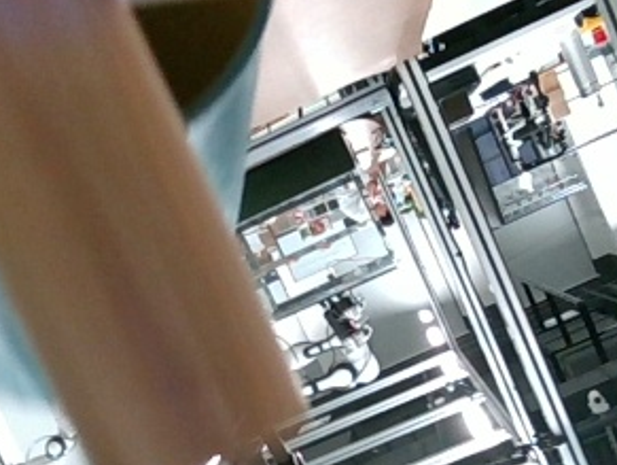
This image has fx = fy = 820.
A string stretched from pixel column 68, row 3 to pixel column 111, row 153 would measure 1.5cm.
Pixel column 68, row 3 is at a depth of 8.1cm.
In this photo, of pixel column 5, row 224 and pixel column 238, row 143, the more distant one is pixel column 238, row 143.
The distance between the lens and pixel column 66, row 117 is 7.9cm.
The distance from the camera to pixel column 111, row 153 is 7.9cm.
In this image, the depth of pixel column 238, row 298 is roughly 8.1cm.
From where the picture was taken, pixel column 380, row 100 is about 233.1cm away.
